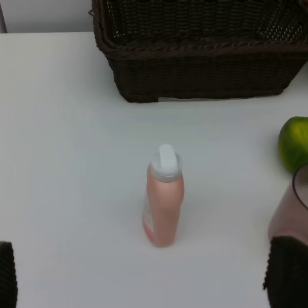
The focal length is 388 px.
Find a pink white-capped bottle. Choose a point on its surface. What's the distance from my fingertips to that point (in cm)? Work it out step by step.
Where the fingertips would meet: pixel (141, 251), depth ≈ 12.4 cm
Pink white-capped bottle: pixel (163, 201), depth ≈ 34.3 cm
Ahead = object depth - fingertip depth = 34.3 - 12.4 = 21.9 cm
Right of the fingertips ≈ 2.6 cm
Down from the fingertips ≈ 0.9 cm
Straight-line distance = √(ahead² + right² + down²) = √(21.9² + 2.6² + 0.9²) = 22.1 cm
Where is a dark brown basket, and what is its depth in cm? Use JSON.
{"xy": [204, 70], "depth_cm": 48.6}
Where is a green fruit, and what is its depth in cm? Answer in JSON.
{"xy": [306, 142], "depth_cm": 43.4}
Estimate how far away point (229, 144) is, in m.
0.50
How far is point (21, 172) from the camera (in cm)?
45.9
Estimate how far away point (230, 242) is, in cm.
41.0
